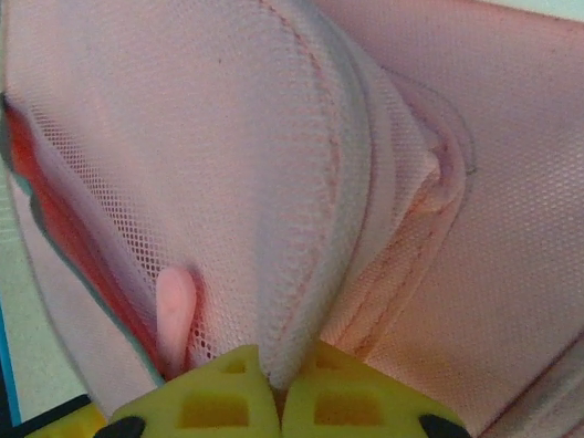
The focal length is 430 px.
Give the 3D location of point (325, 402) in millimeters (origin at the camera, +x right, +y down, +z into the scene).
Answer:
(5, 30, 71)

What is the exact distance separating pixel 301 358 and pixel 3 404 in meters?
0.785

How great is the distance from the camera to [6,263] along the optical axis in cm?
57.2

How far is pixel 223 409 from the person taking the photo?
72 mm

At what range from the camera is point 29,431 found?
14.8cm

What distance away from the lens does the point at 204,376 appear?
75mm

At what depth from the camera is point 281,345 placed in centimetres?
8.0

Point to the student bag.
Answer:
[251,104]

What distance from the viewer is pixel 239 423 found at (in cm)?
7.0

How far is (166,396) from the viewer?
69 millimetres

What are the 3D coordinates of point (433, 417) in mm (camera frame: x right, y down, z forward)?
(20, 29, 63)

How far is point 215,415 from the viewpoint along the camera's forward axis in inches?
2.83
